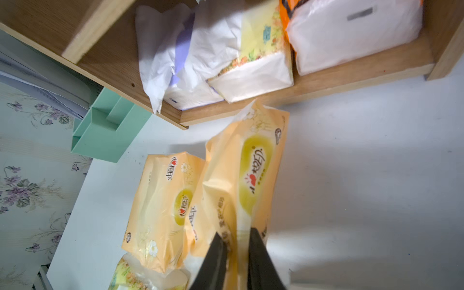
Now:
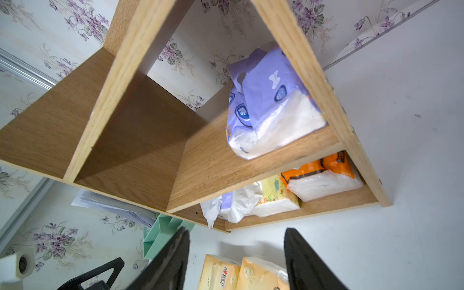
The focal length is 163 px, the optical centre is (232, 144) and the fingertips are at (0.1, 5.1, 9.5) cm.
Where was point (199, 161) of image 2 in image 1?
out of view
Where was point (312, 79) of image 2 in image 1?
out of view
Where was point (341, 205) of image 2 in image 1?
[362, 76]
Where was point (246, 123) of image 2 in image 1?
out of view
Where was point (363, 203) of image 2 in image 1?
[404, 69]
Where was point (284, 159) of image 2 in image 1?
out of view
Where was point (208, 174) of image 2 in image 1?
out of view
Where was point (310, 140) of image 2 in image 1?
out of view
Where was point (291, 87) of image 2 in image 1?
out of view
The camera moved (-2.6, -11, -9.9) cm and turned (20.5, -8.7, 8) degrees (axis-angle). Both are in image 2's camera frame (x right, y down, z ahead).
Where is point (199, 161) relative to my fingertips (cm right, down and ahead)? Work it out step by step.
In image 1: out of view, so can't triangulate
Depth ≈ 29.4 cm
Right of the camera ≈ -5.9 cm
Down from the camera ≈ 2.9 cm
Offset = (right, down, depth) - fingertips = (-5.9, 2.9, 29.4) - (0.1, 5.1, 9.5) = (-6.0, -2.2, 19.9) cm
Is that point where the fingertips would close? no
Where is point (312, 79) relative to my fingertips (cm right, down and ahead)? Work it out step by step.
In image 1: out of view, so can't triangulate
Depth ≈ 9.7 cm
Right of the camera ≈ 4.8 cm
Down from the camera ≈ -3.6 cm
Offset = (right, down, depth) - fingertips = (4.8, -3.6, 9.7) - (0.1, 5.1, 9.5) = (4.7, -8.7, 0.2) cm
Is that point where the fingertips would close? no
